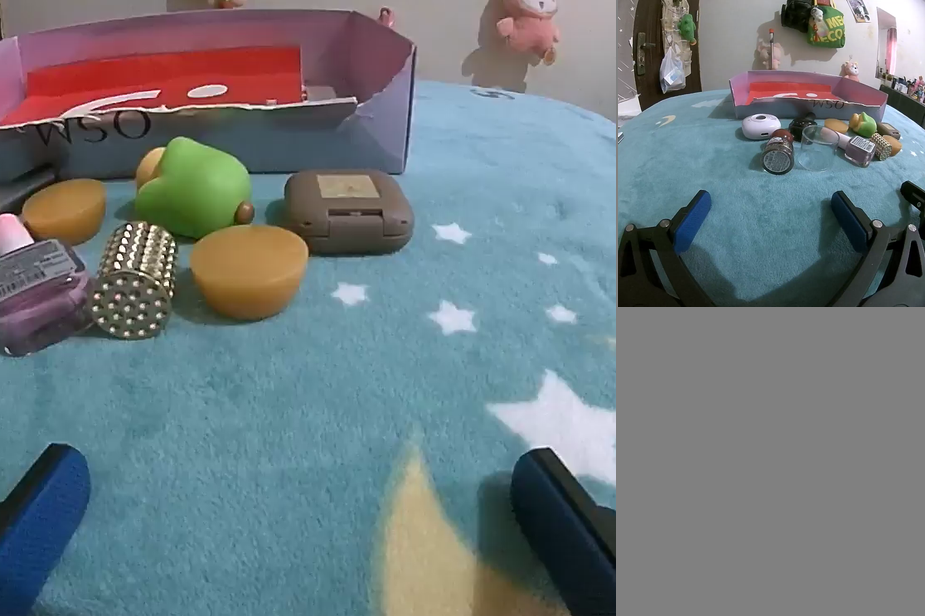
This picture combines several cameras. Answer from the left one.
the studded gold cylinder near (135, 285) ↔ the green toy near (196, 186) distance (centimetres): 5.7
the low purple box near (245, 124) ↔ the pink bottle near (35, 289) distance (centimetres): 12.9
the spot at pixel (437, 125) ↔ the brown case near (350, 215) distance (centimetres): 19.3
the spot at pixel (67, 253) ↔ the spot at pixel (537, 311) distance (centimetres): 15.8
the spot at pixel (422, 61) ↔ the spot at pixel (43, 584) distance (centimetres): 132.9
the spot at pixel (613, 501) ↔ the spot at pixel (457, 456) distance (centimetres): 4.3
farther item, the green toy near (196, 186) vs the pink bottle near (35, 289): green toy
